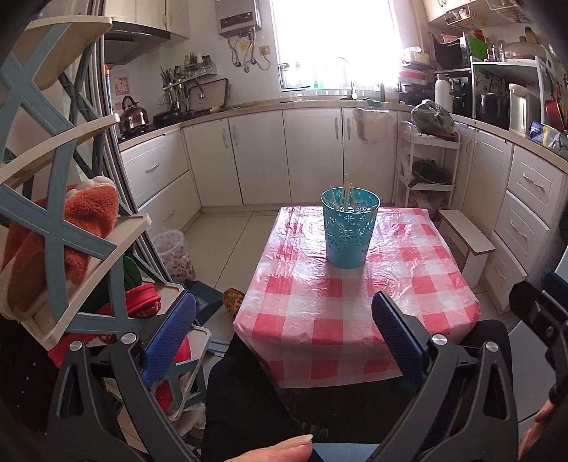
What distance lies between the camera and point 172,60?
139.4cm

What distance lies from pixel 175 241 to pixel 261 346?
33.48 inches

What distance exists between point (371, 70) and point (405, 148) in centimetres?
90.2

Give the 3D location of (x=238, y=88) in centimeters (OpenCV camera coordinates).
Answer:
(-38.3, -124.8, 159.3)

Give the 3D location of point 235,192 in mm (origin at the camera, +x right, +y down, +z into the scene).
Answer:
(-355, -286, 1599)

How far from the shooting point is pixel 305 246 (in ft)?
1.90

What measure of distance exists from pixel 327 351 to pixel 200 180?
1543mm

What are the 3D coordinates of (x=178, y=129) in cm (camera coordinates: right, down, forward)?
(-74.0, -72.1, 131.5)

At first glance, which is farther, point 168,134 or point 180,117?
point 180,117

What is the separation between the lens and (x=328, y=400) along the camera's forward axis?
0.55 metres

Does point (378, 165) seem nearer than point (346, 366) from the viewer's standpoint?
No

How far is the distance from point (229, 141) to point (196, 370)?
4.467 ft

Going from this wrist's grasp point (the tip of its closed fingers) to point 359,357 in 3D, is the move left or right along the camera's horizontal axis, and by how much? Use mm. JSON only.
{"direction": "right", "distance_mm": 145}

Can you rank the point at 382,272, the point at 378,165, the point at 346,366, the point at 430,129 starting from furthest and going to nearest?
the point at 378,165 > the point at 430,129 > the point at 382,272 > the point at 346,366

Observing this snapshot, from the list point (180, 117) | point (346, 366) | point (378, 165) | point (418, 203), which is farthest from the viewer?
point (180, 117)

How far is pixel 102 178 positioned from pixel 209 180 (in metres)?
1.41

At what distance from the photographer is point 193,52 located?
137.2 cm

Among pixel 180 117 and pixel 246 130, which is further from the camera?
pixel 180 117

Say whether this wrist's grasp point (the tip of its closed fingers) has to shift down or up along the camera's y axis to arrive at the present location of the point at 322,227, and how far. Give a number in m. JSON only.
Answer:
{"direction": "up", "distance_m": 0.044}

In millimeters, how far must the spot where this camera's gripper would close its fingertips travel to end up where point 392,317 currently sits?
68

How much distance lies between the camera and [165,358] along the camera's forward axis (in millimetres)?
73

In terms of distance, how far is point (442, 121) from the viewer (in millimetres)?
830

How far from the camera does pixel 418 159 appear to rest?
116.7 centimetres

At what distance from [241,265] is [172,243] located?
399 mm

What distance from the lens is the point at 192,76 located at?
4.668 ft

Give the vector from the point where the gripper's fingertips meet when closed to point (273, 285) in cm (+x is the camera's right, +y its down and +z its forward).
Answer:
(-1.9, 8.6, 33.9)

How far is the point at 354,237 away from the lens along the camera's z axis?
43.4cm
